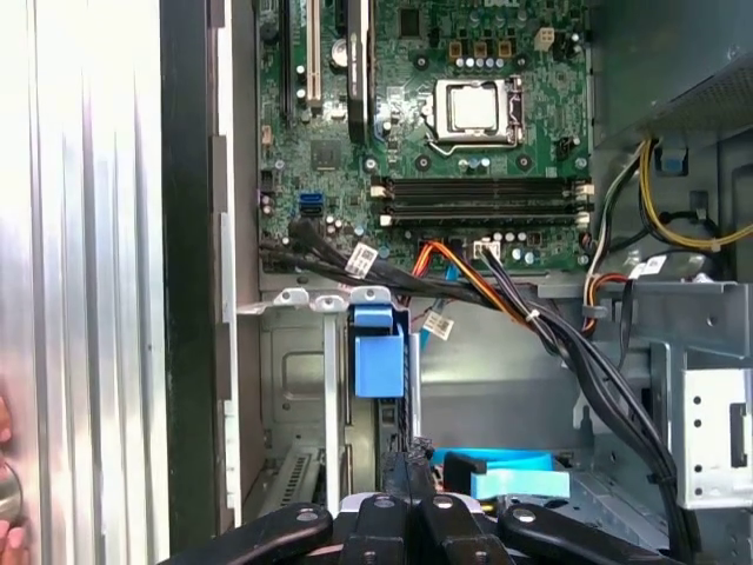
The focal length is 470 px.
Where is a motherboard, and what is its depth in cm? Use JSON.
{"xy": [421, 120], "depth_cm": 34.3}
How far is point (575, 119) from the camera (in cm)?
34.7
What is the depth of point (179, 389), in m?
0.181
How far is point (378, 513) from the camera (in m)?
0.109
